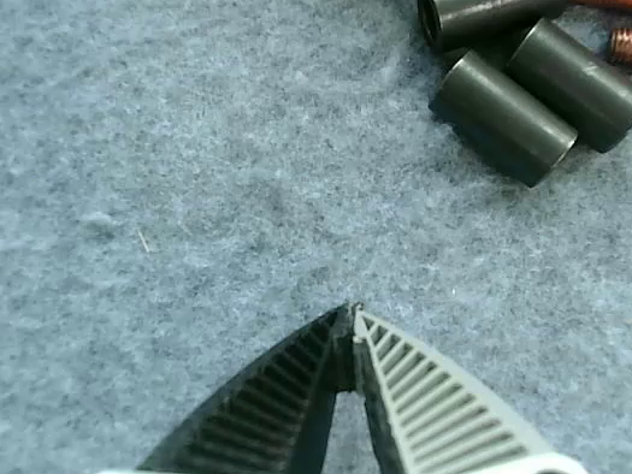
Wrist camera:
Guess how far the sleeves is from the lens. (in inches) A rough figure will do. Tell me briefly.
I'd estimate 5in.
